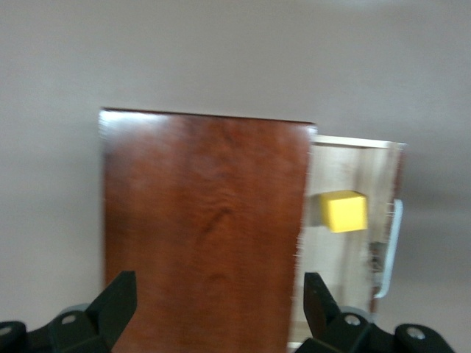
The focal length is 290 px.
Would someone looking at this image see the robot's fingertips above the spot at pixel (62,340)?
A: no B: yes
B
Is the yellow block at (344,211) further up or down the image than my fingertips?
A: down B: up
B
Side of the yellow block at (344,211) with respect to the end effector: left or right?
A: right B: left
A
